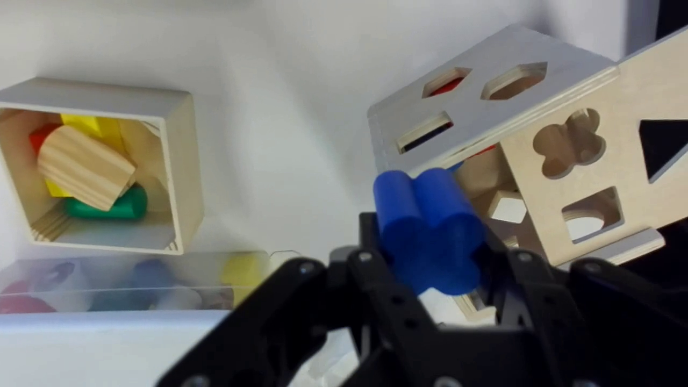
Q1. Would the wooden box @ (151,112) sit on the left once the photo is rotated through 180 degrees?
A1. no

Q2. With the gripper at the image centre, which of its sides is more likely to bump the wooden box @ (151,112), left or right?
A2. left

